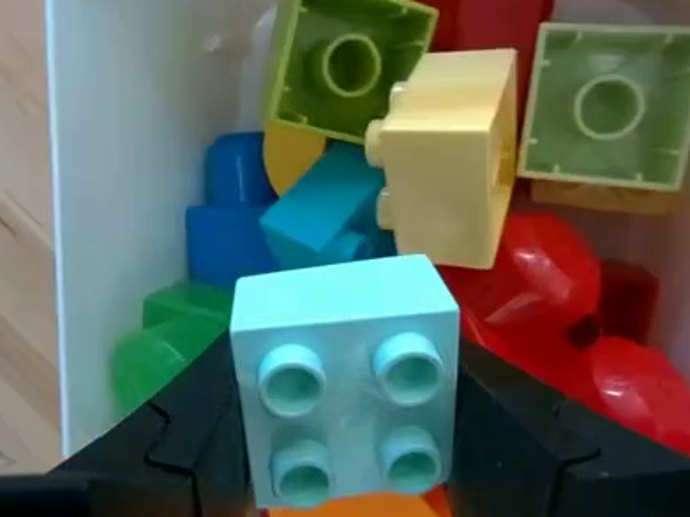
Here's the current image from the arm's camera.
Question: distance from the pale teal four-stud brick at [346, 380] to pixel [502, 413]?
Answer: about 22 millimeters

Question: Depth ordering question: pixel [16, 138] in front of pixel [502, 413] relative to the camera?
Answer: no

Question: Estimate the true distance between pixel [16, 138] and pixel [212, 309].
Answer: about 132 millimeters

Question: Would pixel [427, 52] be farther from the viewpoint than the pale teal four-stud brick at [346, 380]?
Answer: yes

